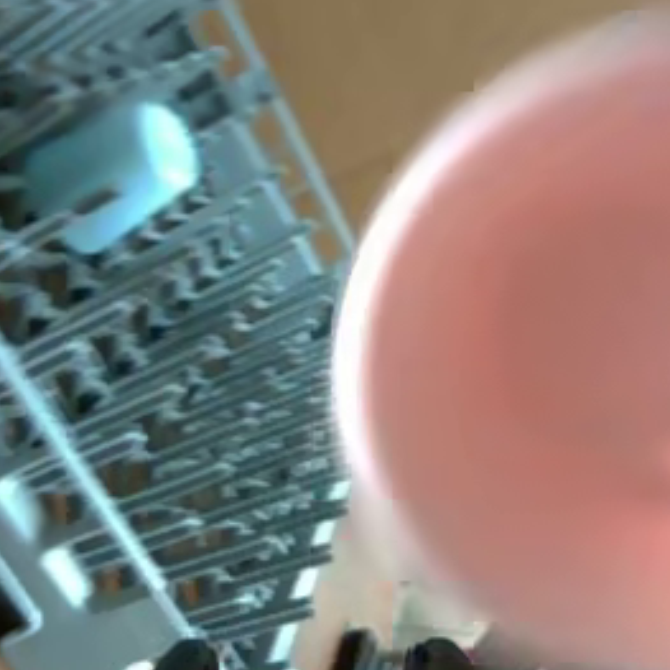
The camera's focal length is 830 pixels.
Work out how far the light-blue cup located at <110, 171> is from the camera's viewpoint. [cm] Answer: That's 48.4 cm.
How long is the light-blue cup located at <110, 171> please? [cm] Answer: Around 10.4 cm long.
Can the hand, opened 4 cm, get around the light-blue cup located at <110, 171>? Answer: No
